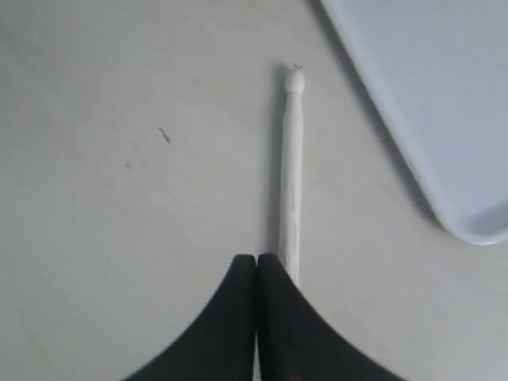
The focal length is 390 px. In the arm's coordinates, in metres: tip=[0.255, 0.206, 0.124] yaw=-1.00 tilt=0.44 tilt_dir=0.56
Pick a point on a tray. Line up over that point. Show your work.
Tray: at (429, 95)
Spot straight below the gripper: (249, 240)
Error right in the picture ≈ 0.133 m
Error up in the picture ≈ 0.109 m
Picture right, in the arm's axes = (cos(yaw), sin(yaw)) = (cos(-1.00), sin(-1.00)) = (0.540, -0.841)
Picture up, in the arm's axes = (-sin(yaw), cos(yaw)) = (0.841, 0.540)
Move = error right · picture right + error up · picture up = 0.133 · (0.540, -0.841) + 0.109 · (0.841, 0.540) = (0.163, -0.053) m
New position = tip + move = (0.255, 0.206) + (0.163, -0.053) = (0.418, 0.153) m
Length of the move = √(0.163² + (-0.053)²) = 0.171 m
Lined up before the move (within 0.02 m)? 0.171 ≥ 0.02, so no
